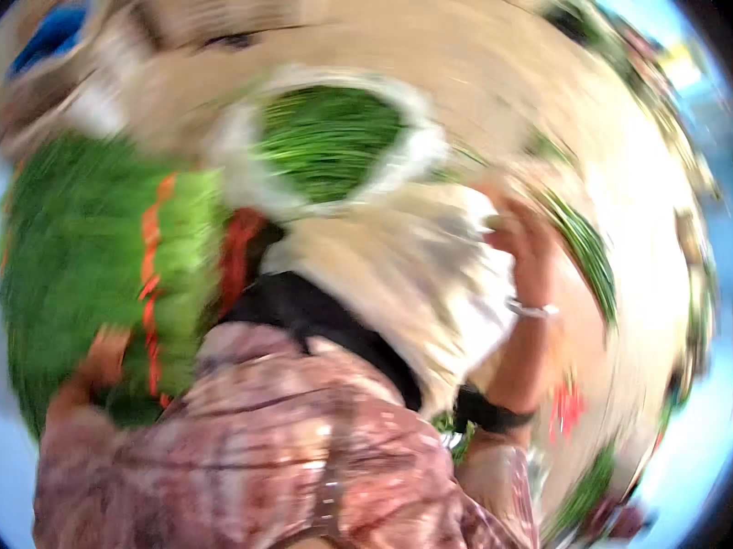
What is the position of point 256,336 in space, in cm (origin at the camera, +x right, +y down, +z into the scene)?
(-12.8, 7.4, 30.6)

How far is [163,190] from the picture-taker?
45.7 cm

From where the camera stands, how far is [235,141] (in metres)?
0.666

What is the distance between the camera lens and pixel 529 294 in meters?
0.281

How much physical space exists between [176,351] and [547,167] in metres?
0.934

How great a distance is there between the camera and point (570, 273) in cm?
52.7

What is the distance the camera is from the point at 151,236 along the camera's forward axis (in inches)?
17.17

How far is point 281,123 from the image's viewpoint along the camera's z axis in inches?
27.20

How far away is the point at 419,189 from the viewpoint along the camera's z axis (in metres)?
0.408

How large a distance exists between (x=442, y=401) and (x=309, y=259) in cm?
30.6

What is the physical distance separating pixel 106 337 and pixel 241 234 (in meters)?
0.422

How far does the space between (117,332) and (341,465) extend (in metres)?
0.512

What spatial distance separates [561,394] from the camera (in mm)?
541

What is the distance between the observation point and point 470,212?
355 millimetres

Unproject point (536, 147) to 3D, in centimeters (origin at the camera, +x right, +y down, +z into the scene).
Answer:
(81.9, -59.5, 105.2)

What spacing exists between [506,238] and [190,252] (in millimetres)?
524

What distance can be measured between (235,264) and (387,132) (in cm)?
55.7

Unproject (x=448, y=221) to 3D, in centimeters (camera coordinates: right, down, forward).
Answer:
(11.2, -7.2, 36.7)
